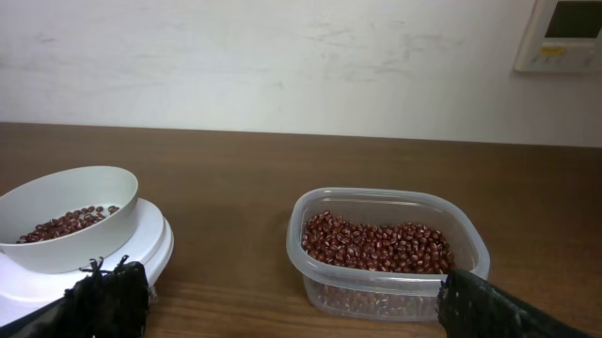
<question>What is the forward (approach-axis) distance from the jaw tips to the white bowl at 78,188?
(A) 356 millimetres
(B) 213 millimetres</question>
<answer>B</answer>
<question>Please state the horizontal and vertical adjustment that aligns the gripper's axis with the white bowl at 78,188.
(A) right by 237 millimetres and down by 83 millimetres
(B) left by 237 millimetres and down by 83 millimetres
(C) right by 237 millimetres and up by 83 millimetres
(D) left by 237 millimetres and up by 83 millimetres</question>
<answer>B</answer>
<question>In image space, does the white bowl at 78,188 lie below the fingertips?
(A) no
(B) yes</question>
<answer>A</answer>
